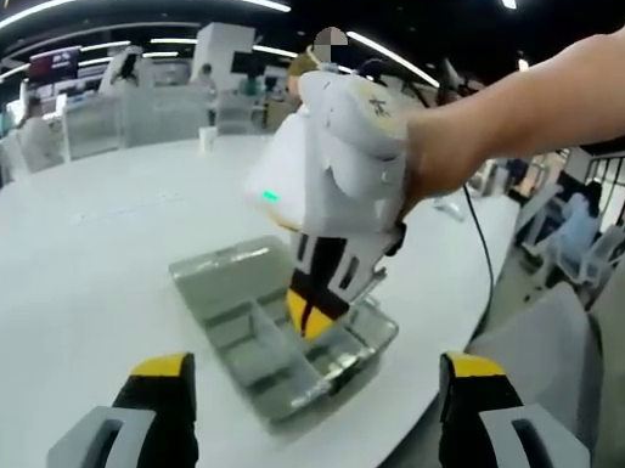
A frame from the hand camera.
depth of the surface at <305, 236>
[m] approximately 0.190 m
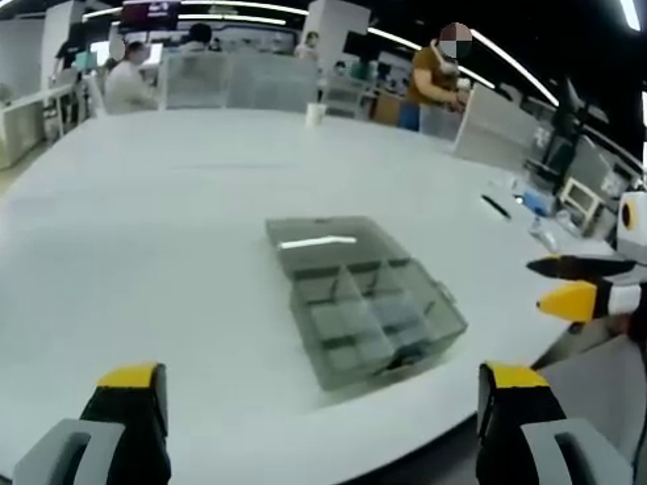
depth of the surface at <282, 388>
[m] approximately 0.222 m
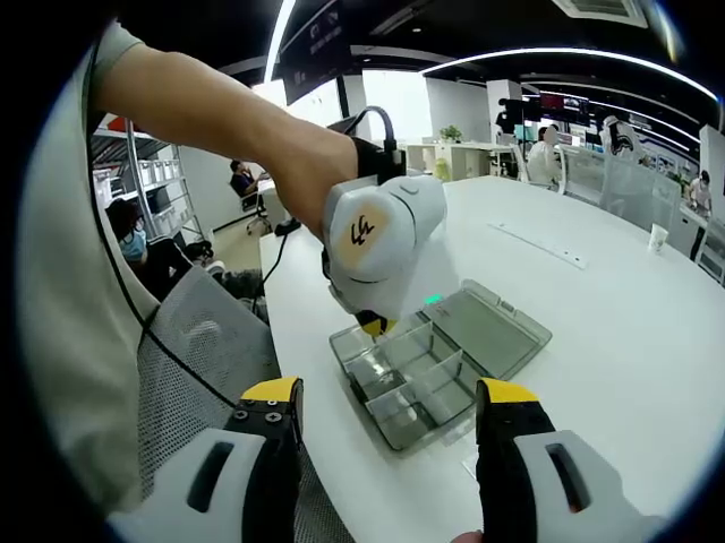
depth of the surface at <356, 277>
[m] approximately 0.096 m
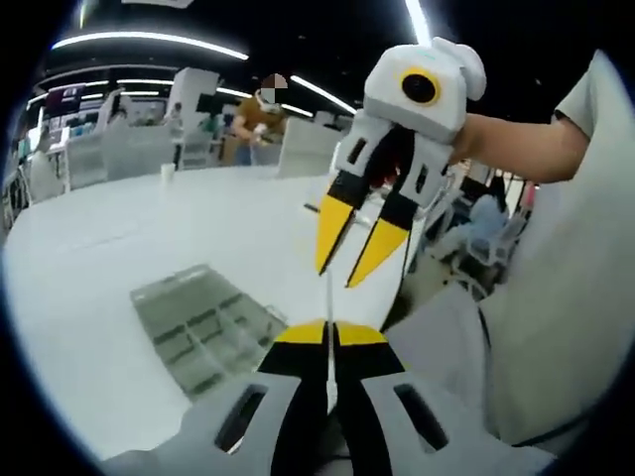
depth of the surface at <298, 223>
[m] approximately 0.673 m
